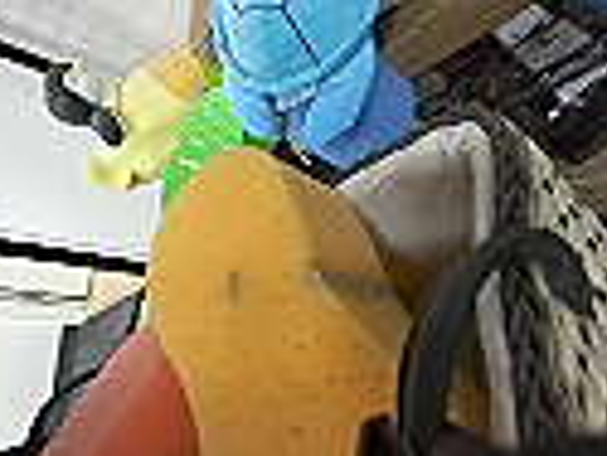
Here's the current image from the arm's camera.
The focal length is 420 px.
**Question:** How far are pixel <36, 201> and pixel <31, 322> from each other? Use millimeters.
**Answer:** 1855 millimeters

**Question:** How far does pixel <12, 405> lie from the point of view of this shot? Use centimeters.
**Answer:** 266.8 centimeters

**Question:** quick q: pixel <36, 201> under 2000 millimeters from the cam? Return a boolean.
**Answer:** true

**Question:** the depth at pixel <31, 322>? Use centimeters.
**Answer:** 280.6 centimeters

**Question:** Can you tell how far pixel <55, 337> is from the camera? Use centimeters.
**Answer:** 290.5 centimeters

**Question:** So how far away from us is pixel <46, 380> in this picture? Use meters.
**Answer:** 2.820 meters

